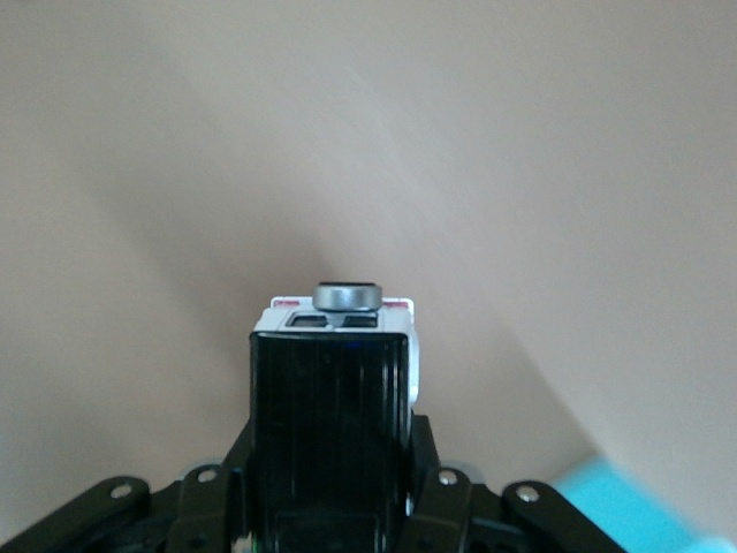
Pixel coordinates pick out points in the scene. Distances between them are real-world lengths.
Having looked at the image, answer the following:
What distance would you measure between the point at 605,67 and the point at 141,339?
35.1 centimetres

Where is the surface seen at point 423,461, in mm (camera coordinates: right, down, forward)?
(14, 51, 124)

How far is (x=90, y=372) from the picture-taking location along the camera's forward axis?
0.293m

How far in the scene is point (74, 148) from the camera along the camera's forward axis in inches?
10.76

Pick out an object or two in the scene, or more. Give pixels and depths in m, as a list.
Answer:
- jeep (334, 398): 0.123 m

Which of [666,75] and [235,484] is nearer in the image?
[235,484]

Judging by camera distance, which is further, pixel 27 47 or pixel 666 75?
pixel 666 75

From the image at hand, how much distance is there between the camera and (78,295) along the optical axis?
0.286 meters

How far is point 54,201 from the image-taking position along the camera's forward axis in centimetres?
27.7

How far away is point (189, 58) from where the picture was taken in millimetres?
270

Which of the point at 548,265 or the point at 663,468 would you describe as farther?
the point at 663,468

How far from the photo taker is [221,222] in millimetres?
285

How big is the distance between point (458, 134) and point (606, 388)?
0.207 m

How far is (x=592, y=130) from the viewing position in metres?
0.291

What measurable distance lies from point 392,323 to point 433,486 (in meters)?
0.045

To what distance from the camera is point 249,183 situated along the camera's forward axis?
0.928 feet

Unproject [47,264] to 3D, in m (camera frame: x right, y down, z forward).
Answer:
(-0.207, -0.009, 0.282)

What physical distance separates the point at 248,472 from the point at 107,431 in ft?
0.752
